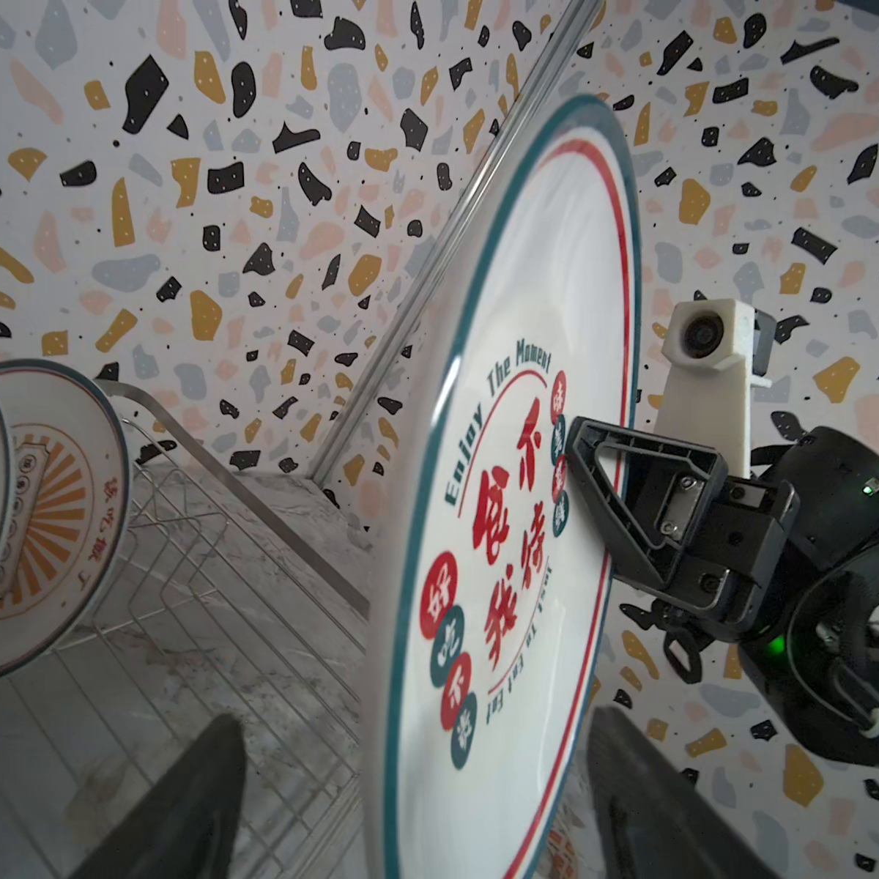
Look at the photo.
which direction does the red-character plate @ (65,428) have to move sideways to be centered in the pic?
Right.

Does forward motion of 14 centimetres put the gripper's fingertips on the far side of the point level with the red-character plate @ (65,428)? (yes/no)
No.

